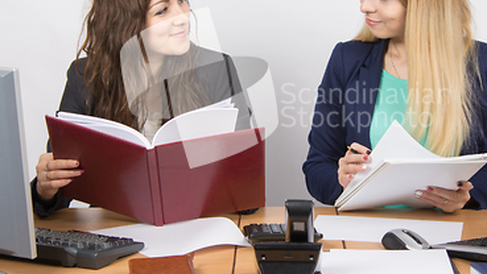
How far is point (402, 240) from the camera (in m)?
1.22
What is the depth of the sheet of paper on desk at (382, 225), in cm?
138.8
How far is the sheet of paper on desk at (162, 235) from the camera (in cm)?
131.4
